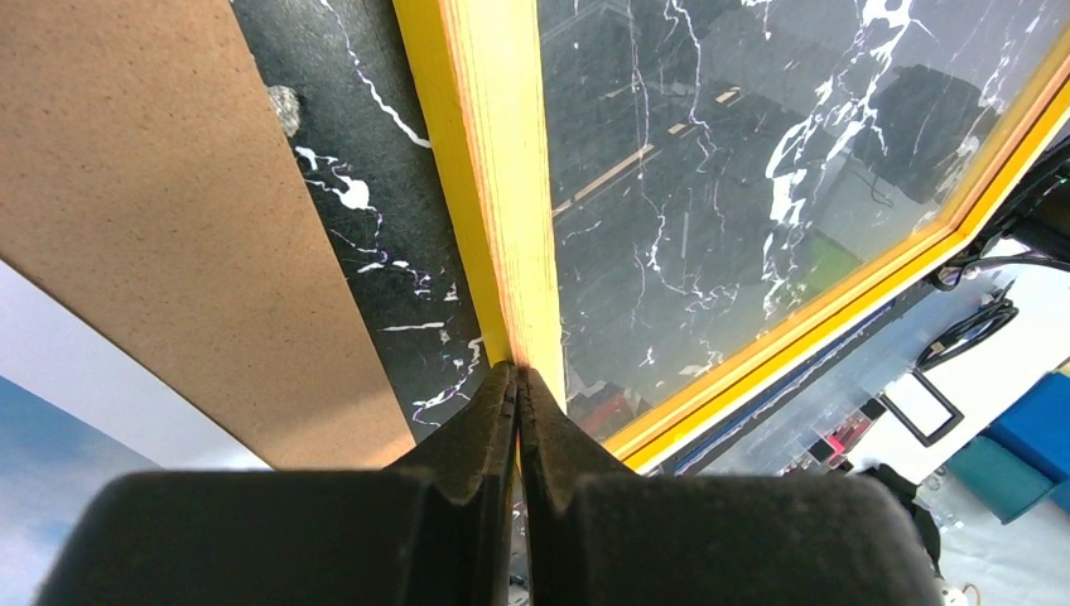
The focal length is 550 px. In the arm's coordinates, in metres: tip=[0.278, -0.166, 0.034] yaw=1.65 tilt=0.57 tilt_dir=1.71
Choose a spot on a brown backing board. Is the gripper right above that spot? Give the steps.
Brown backing board: pixel (162, 230)
Where the gripper would land: (483, 331)
Gap right in the picture ≈ -0.057 m
Gap up in the picture ≈ 0.068 m
Picture right, in the arm's axes = (cos(yaw), sin(yaw)) = (cos(1.65), sin(1.65)) = (-0.079, 0.997)
Picture up, in the arm's axes = (-sin(yaw), cos(yaw)) = (-0.997, -0.079)
Move = gap right × picture right + gap up × picture up = -0.057 × (-0.079, 0.997) + 0.068 × (-0.997, -0.079) = (-0.063, -0.062) m
New position = tip + move = (0.278, -0.166) + (-0.063, -0.062) = (0.215, -0.228) m
Length of the move = √((-0.063)² + (-0.062)²) = 0.088 m
Lined up (within 0.02 m)? 0.088 ≥ 0.02, so no
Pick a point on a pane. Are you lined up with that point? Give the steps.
Pane: pixel (770, 126)
Where the gripper would land: (483, 331)
Gap right in the picture ≈ 0.103 m
Gap up in the picture ≈ 0.035 m
Picture right, in the arm's axes = (cos(yaw), sin(yaw)) = (cos(1.65), sin(1.65)) = (-0.079, 0.997)
Picture up, in the arm's axes = (-sin(yaw), cos(yaw)) = (-0.997, -0.079)
Move = gap right × picture right + gap up × picture up = 0.103 × (-0.079, 0.997) + 0.035 × (-0.997, -0.079) = (-0.043, 0.100) m
New position = tip + move = (0.278, -0.166) + (-0.043, 0.100) = (0.235, -0.066) m
Length of the move = √((-0.043)² + 0.100²) = 0.109 m
Lined up (within 0.02 m)? 0.109 ≥ 0.02, so no
